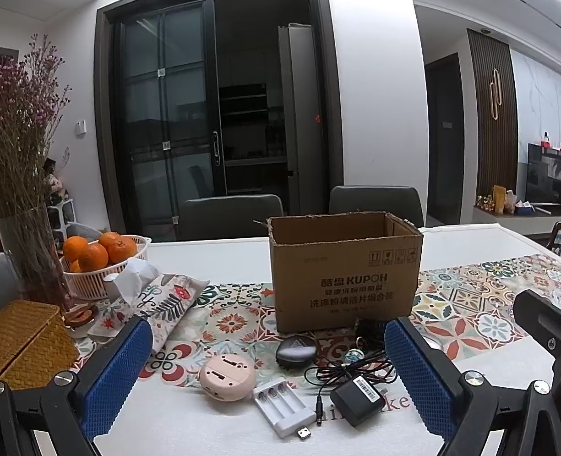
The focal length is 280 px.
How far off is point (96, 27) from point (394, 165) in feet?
7.305

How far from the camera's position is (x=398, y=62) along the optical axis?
4.642 feet

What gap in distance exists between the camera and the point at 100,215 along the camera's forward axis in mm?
1663

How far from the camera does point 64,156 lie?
4.999 feet

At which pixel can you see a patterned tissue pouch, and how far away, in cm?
(153, 299), 41.8 cm

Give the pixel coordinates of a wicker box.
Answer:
[4, 354]

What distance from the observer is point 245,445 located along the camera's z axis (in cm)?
23.3

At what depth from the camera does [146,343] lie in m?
0.099

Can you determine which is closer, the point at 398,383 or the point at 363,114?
the point at 398,383

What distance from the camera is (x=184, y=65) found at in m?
1.506

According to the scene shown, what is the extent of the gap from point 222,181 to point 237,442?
1.606 metres

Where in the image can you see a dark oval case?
[296, 349]

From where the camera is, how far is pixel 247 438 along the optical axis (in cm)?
24.2

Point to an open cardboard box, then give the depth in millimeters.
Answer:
[345, 271], 388 millimeters

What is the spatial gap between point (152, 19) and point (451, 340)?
2.213 metres

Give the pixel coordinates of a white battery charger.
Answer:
[283,407]

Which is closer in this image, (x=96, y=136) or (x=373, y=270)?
(x=373, y=270)

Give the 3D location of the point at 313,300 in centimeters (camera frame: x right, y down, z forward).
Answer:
(4.9, 10.5, 39.9)

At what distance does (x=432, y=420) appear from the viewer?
0.063 metres

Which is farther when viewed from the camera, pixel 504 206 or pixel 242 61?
pixel 242 61

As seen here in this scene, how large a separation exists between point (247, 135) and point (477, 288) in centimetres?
321.9

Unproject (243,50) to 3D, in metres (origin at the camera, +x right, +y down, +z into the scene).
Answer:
(-0.415, -2.144, 2.885)
